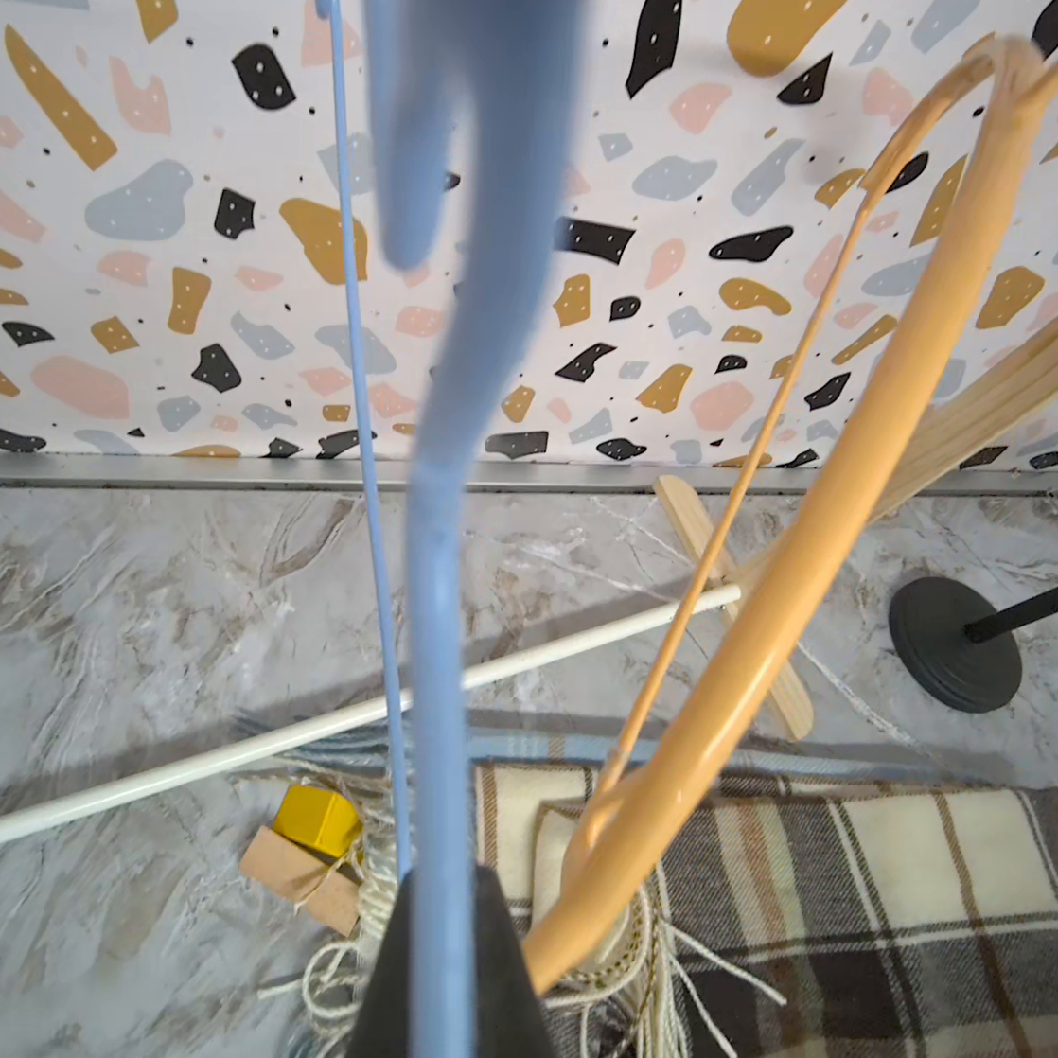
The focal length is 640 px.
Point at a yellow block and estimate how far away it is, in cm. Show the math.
Pixel: (317, 818)
Edges: (282, 803), (358, 836)
Span in pixels = sqrt((358 - 282)^2 + (836 - 803)^2) = 83 px
Actual span ≈ 5.0 cm
Distance from the camera = focal length * actual span / span in pixels = 640 * 5.0 / 83 = 38.6 cm
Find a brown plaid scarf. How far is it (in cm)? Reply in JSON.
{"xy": [897, 901], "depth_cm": 40.8}
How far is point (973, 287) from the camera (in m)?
0.103
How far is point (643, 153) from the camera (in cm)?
34.6
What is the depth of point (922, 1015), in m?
0.381
